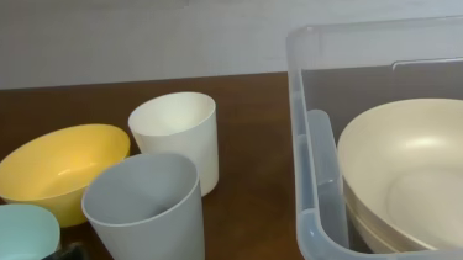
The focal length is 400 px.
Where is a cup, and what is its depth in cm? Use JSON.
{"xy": [141, 200], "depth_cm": 29.9}
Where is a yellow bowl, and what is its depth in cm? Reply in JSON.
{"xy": [42, 176], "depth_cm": 39.7}
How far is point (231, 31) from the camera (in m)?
0.604
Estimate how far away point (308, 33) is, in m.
0.358
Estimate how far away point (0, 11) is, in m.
0.608
